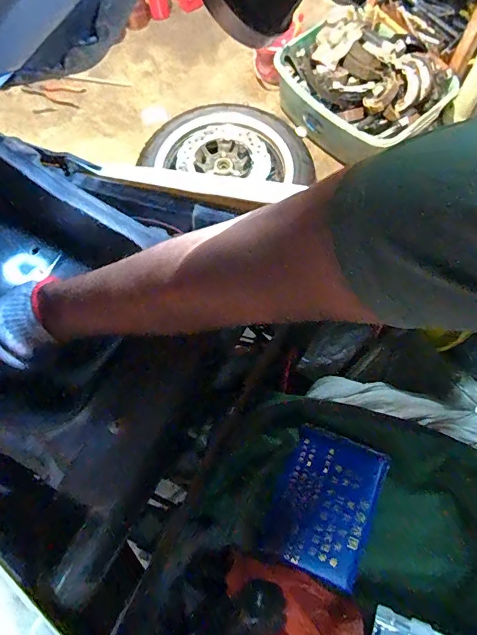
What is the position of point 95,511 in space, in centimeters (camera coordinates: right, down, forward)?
(-11.2, 15.4, 32.4)

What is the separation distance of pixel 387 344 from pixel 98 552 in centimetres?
30.9

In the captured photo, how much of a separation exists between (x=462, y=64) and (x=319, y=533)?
1.27m

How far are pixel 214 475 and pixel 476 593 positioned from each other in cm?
20.1

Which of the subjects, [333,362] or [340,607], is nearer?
[340,607]

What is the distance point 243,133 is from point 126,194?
2.500 feet

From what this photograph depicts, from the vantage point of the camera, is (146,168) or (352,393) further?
(146,168)

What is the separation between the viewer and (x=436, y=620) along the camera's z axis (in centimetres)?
25.2

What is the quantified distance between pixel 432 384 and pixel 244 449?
7.01 inches

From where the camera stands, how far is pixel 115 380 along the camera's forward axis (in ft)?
1.20

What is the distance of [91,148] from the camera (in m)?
1.33

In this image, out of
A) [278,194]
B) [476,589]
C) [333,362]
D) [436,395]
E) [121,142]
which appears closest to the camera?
[476,589]

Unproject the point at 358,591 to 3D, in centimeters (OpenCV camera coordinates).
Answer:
(8.6, 19.6, 28.6)

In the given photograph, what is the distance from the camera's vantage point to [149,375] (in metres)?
0.37

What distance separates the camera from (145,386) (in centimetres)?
37.2

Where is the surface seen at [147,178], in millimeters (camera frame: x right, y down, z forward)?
(-240, -367, 1111)

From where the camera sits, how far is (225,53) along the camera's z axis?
4.724 feet

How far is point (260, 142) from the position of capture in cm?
111.6

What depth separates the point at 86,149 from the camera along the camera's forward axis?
52.12 inches

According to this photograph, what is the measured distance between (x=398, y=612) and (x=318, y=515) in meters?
0.08

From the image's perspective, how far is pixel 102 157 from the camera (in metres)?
1.32

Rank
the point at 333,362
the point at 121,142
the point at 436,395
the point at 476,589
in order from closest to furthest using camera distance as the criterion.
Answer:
the point at 476,589
the point at 436,395
the point at 333,362
the point at 121,142

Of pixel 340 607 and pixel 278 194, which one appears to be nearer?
pixel 340 607
